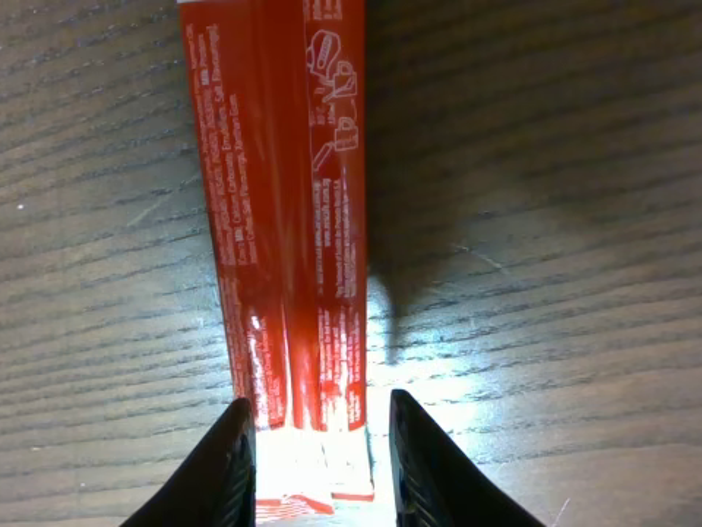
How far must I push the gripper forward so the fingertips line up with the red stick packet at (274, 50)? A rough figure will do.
approximately 1 centimetre
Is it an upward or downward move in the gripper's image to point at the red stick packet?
up
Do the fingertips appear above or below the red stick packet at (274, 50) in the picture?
below
